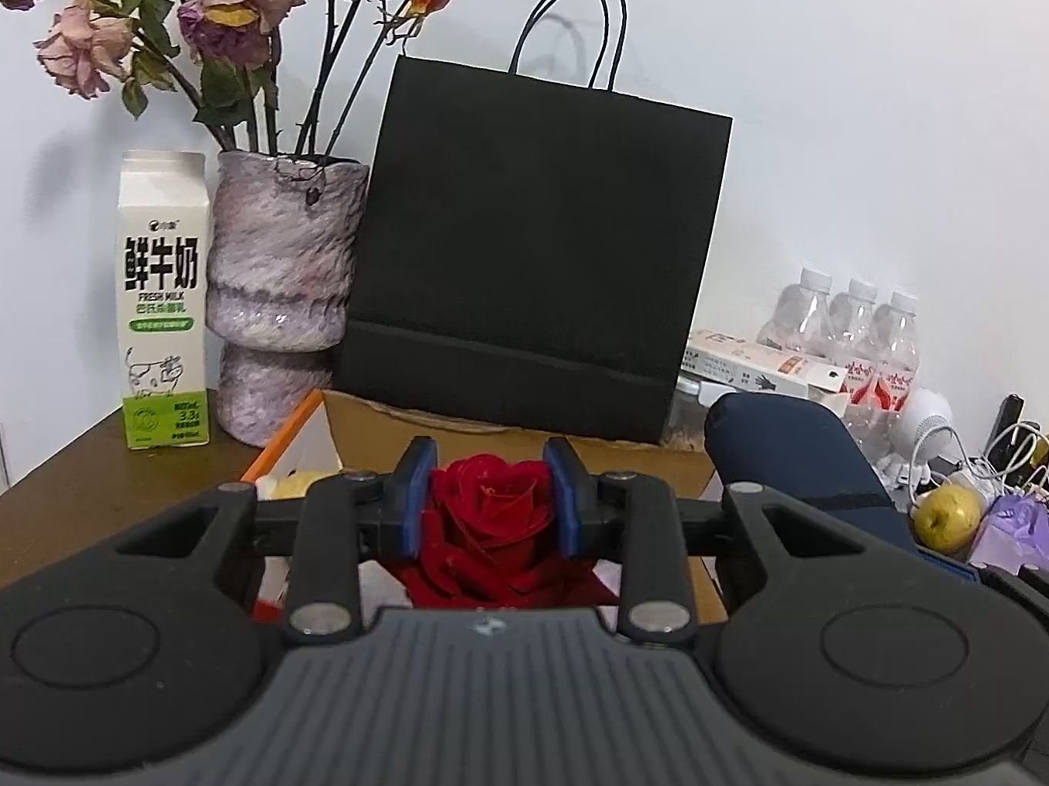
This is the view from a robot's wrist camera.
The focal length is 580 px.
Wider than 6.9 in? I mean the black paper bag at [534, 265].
Yes.
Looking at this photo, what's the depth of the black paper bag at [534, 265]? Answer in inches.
The black paper bag at [534, 265] appears at a camera distance of 16.4 in.
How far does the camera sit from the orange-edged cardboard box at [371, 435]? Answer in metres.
Along the camera's viewing axis, the orange-edged cardboard box at [371, 435] is 0.434 m out.
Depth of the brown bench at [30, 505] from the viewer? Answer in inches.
The distance from the camera to the brown bench at [30, 505] is 11.5 in.
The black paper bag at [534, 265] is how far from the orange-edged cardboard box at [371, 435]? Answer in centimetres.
The segment joining the orange-edged cardboard box at [371, 435] and the black paper bag at [534, 265] has a length of 18.0 cm.
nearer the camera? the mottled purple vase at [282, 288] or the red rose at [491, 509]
Of the mottled purple vase at [282, 288] and the red rose at [491, 509], the camera is closer to the red rose.
